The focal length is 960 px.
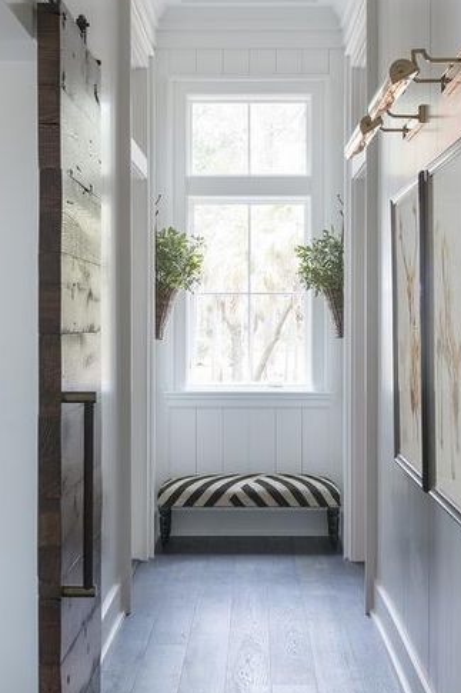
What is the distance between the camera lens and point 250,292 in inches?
230

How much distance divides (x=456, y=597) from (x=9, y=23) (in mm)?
1926

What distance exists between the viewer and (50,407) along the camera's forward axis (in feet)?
8.70

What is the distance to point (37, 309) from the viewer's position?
275 centimetres

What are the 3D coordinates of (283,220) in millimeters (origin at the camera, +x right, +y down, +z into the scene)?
(323, -769, 5830)

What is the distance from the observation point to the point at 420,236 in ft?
9.77

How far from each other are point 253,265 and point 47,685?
11.6 feet

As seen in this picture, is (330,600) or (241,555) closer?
(330,600)

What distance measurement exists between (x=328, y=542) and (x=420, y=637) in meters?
2.42

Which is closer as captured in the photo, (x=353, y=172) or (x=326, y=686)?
(x=326, y=686)

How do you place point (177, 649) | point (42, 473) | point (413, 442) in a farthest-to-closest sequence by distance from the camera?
point (177, 649), point (413, 442), point (42, 473)

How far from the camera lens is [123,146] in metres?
4.24

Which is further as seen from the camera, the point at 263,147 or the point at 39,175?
the point at 263,147

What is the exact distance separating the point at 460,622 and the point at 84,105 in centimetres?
193

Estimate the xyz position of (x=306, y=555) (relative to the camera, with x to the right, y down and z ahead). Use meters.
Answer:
(0.42, 1.17, 5.39)

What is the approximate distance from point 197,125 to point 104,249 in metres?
2.24

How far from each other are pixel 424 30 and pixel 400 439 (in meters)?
1.41

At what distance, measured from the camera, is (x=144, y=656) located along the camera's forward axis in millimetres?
3845

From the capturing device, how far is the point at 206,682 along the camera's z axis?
3568 mm

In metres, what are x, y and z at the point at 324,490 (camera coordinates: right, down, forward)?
(0.53, 0.81, 5.42)

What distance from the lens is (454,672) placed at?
8.72 feet

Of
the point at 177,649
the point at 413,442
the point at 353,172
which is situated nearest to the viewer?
the point at 413,442

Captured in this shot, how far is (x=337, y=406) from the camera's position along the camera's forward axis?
5.74 metres
